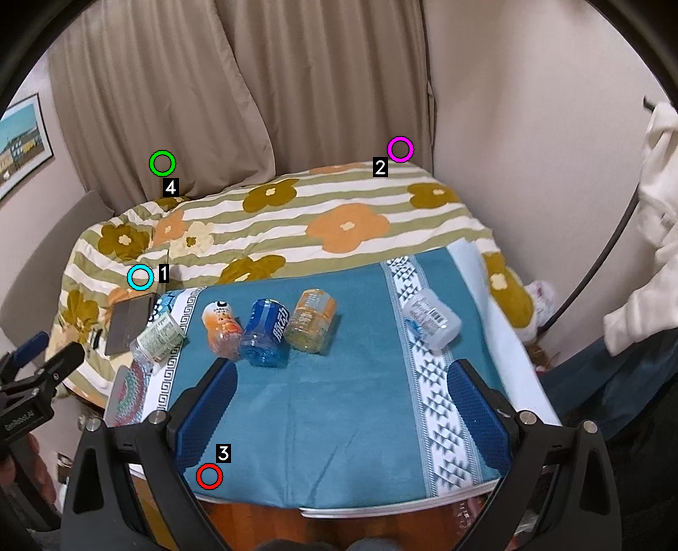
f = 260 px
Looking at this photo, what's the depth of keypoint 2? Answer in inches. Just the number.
54.4

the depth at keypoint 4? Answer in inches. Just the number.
45.6

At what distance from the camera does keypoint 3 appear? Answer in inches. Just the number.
10.2

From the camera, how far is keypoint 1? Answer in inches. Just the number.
35.1

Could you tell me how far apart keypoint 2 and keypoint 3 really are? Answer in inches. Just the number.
65.6

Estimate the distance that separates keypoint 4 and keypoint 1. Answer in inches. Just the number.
30.5

